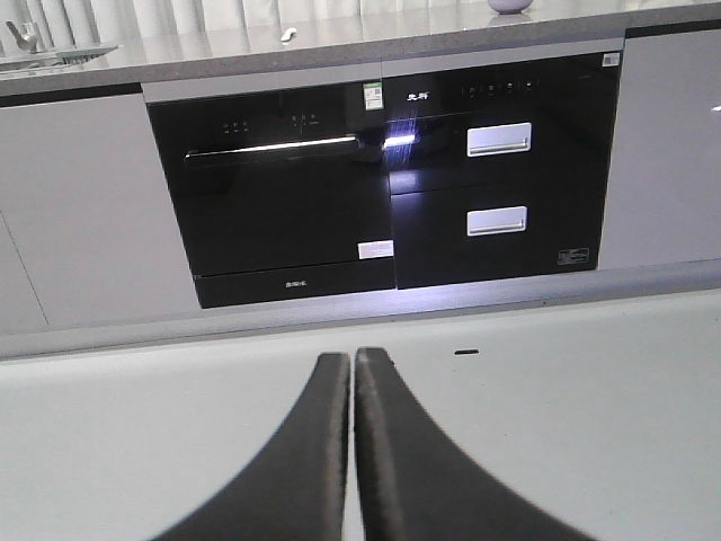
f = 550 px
**please estimate depth for the spot at (438, 36)
Measure in m.**
1.31m

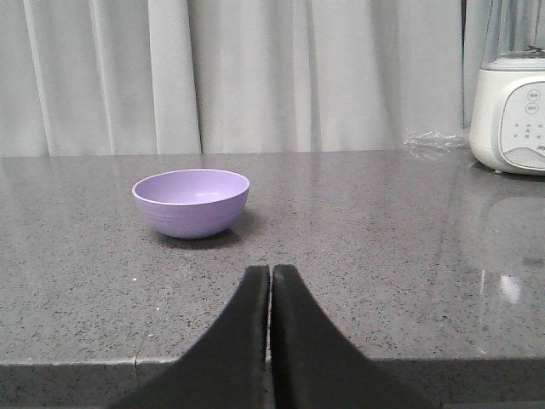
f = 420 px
**please estimate depth for the spot at (410, 376)
Measure in m.**
0.30m

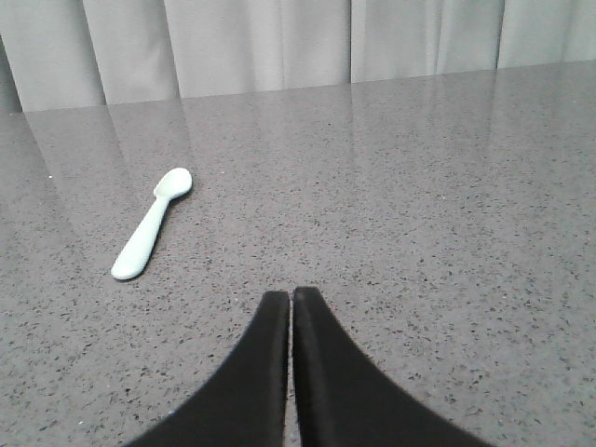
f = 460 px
**please estimate depth for the curtain at (280, 42)
Measure in m.**
0.71m

